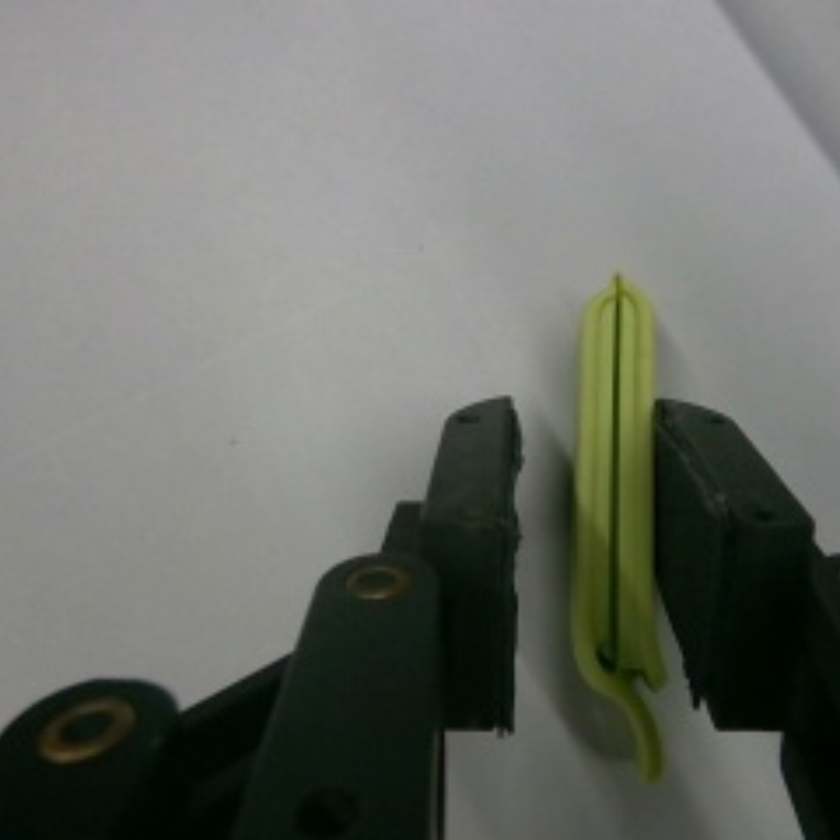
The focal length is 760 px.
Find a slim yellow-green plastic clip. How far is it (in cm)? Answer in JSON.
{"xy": [617, 652], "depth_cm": 8.5}
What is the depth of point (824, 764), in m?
0.06
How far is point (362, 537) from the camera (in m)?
0.11
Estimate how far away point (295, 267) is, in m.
0.12
